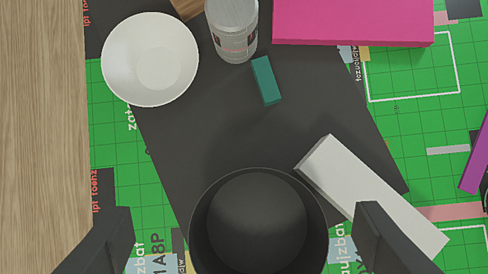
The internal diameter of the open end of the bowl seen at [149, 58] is 13.8 cm.
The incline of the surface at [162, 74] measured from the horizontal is 0°.
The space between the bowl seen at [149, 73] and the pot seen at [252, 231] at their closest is 13.3 cm.
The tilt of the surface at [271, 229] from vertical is 90°.
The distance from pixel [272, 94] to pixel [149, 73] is 19.7 cm.
